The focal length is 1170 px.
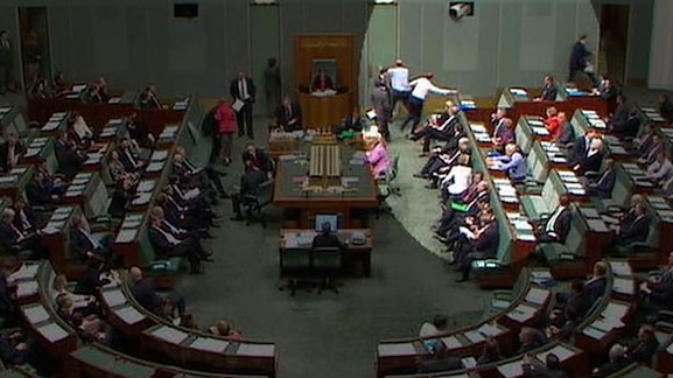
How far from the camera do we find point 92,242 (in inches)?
645

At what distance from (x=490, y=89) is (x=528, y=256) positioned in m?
9.84

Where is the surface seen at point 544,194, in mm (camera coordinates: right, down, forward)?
(3303, 84, 18509)

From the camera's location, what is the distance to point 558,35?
997 inches

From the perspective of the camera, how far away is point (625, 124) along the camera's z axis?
69.8ft

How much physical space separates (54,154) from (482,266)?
7897mm

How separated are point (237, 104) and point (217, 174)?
330cm

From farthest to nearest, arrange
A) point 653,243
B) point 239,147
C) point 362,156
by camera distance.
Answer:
point 239,147 → point 362,156 → point 653,243

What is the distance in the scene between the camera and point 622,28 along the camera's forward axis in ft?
83.9

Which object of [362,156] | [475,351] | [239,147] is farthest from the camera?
[239,147]

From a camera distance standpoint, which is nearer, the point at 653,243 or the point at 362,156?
the point at 653,243

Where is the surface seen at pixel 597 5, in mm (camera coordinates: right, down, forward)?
(5672, -3988, 25153)

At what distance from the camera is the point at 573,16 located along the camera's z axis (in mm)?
25220

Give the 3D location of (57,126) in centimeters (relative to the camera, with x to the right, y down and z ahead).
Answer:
(-504, -113, 2128)

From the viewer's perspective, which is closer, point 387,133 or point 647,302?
point 647,302

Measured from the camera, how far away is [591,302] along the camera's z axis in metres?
14.1

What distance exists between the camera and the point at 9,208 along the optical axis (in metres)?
16.9

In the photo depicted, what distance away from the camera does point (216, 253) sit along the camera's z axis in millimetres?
17627

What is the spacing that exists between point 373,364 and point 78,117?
9.47m

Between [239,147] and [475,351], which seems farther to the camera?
[239,147]

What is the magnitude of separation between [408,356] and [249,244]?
547cm

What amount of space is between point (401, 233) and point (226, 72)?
858 centimetres

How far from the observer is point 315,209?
57.5ft
